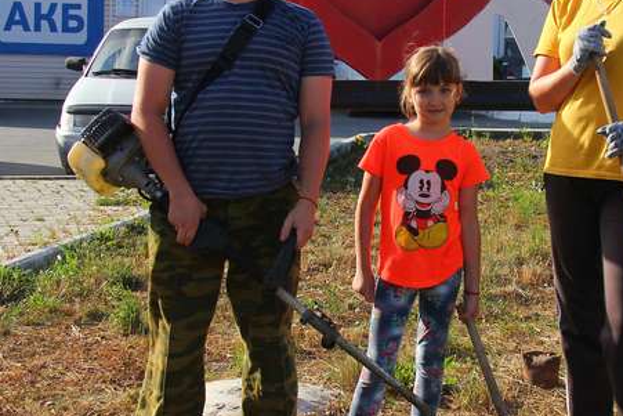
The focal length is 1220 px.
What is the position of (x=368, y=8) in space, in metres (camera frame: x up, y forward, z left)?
(0.97, 5.95, -0.28)

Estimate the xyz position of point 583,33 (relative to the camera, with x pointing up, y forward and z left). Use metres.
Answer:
(0.55, 3.76, -0.85)

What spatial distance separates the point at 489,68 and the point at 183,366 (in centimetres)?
286

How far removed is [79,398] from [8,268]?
90.7 inches

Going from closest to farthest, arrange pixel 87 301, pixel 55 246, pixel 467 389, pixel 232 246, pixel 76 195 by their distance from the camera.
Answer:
pixel 232 246, pixel 467 389, pixel 87 301, pixel 55 246, pixel 76 195

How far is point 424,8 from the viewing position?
19.6 feet

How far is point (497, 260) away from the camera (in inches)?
308

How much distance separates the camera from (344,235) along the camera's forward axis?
28.9 feet

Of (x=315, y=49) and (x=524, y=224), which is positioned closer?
(x=315, y=49)

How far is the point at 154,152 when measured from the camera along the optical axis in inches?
149

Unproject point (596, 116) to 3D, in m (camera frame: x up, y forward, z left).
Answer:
(0.30, 3.98, -0.94)

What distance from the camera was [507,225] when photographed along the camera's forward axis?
916 centimetres

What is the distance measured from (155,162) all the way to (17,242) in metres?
4.81

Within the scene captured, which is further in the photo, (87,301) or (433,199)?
(87,301)

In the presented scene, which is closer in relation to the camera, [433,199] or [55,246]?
[433,199]

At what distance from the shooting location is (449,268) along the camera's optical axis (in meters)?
4.01

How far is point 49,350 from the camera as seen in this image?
590 cm

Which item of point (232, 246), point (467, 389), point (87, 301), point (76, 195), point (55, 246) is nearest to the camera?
point (232, 246)

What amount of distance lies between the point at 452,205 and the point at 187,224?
87 cm

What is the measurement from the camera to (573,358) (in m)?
4.19

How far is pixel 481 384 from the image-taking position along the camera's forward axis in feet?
17.0

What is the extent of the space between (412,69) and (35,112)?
20.0 meters

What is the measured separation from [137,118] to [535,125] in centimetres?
1594
